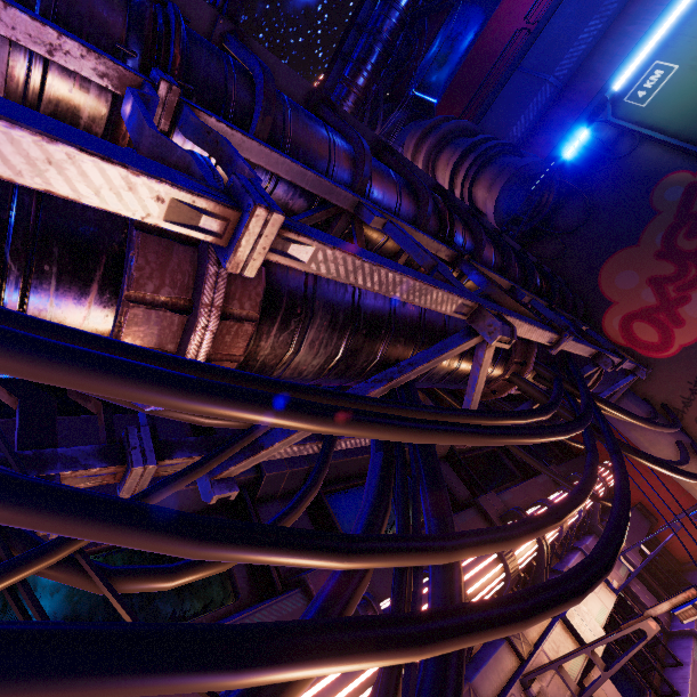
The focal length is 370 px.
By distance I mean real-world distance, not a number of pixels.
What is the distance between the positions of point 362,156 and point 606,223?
13937 mm

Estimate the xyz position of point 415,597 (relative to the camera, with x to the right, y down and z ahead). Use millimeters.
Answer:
(299, 1109, 1647)

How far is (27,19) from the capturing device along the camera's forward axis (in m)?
2.32

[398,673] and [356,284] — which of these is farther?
[356,284]

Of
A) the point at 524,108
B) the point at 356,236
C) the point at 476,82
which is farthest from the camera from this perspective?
the point at 476,82

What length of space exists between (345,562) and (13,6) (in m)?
3.76

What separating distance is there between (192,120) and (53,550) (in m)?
2.89

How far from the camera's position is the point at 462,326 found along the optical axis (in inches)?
169

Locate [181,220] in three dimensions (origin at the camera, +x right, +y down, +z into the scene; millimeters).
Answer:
(-707, -543, 1535)

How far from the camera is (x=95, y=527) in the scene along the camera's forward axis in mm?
1080

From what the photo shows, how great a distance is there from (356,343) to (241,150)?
86.8 inches

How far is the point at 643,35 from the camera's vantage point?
15.7 metres

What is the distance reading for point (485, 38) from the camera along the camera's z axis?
1194 inches

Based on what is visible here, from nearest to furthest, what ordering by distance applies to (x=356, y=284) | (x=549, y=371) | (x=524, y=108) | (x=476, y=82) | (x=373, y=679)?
(x=356, y=284) → (x=373, y=679) → (x=549, y=371) → (x=524, y=108) → (x=476, y=82)

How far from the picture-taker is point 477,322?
3.33 meters

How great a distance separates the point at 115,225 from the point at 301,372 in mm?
1629

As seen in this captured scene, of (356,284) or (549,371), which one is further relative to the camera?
(549,371)

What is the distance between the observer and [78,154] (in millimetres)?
1219

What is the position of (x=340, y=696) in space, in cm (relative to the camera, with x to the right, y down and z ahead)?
(-8, 345, 367)

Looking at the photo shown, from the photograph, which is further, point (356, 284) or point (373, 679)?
point (373, 679)

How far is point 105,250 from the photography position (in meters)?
1.74

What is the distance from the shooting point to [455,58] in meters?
32.5

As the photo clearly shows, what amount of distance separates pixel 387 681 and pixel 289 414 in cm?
105
